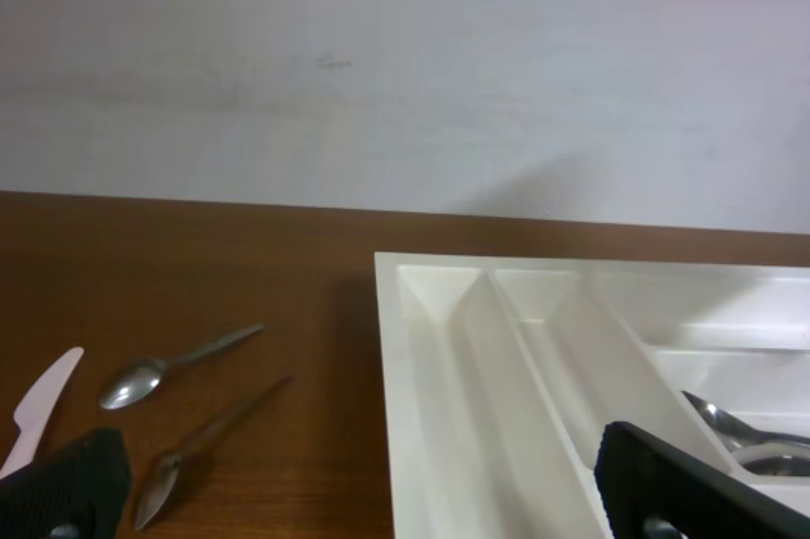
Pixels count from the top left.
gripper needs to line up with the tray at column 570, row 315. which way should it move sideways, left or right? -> right
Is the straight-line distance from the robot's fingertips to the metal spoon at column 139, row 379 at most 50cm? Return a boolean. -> true
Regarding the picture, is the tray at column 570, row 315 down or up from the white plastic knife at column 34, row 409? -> up
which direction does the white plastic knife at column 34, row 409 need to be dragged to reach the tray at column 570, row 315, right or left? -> right
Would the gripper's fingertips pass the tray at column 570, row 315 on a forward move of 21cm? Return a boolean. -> false
